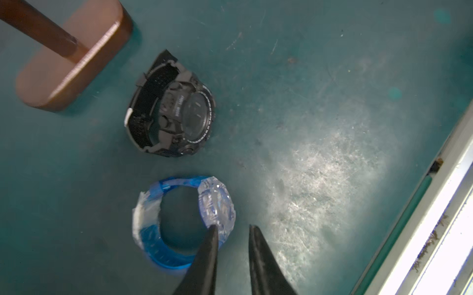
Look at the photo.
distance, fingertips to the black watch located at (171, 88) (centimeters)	9.5
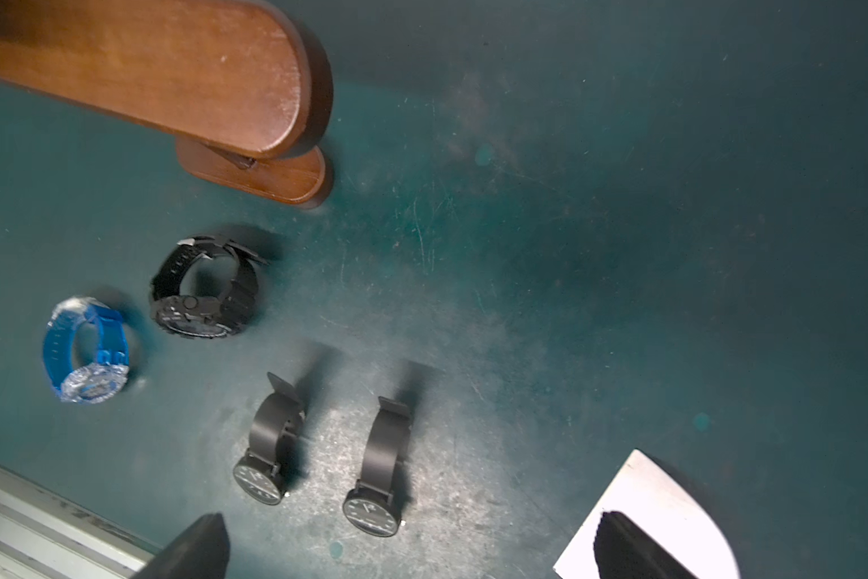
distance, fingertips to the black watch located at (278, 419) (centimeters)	18.3
